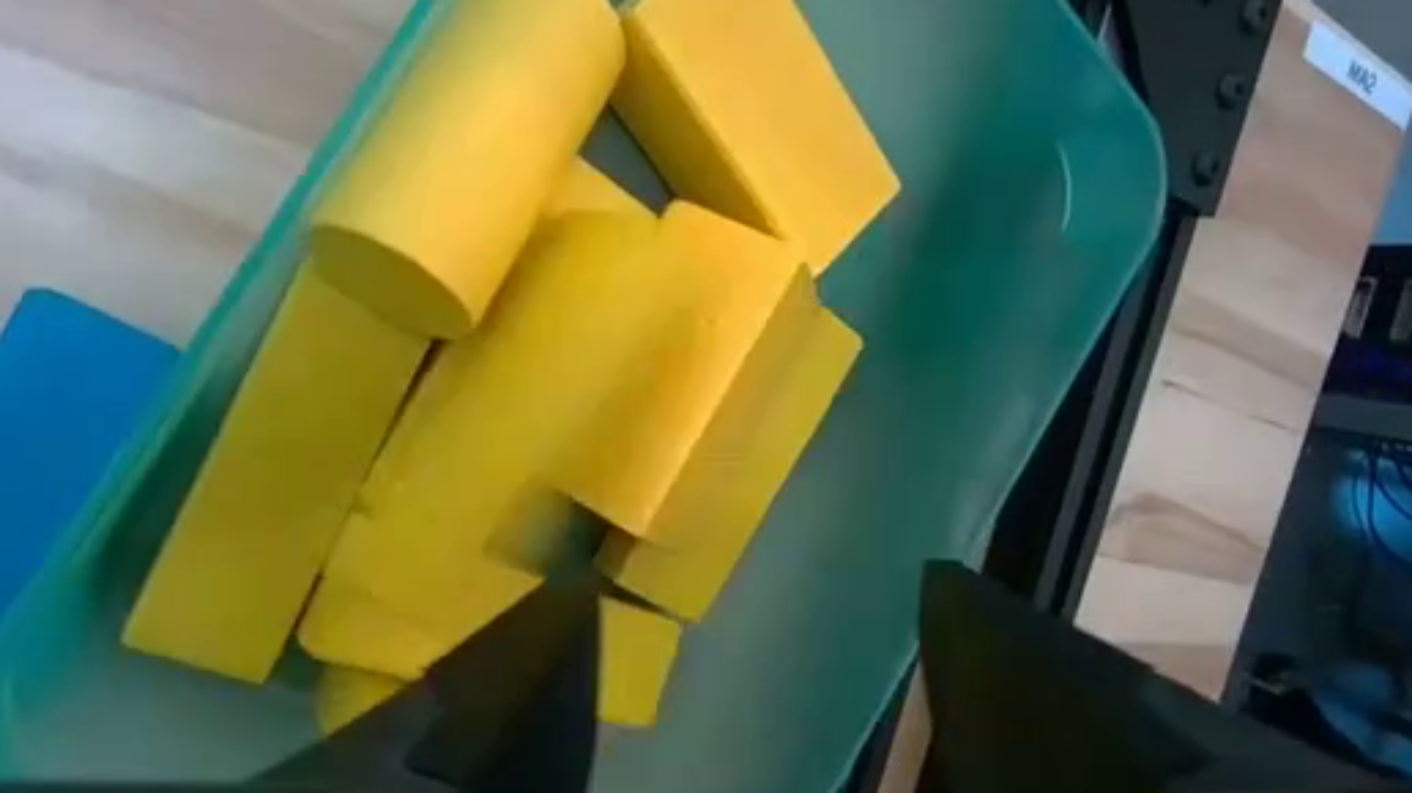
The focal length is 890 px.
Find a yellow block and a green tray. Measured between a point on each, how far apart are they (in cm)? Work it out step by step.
Yellow block: pixel (731, 102), depth ~ 16.1 cm
Green tray: pixel (975, 285), depth ~ 19.5 cm
Gap in the image plane ~ 6.2 cm
Depth gap = 19.5 - 16.1 = 3.4 cm
Distance = sqrt(gap in the image plane**2 + depth gap**2) = sqrt(6.2**2 + 3.4**2) = 7.1 cm
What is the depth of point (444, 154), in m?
0.13
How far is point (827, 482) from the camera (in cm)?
20.6
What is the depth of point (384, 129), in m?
0.13
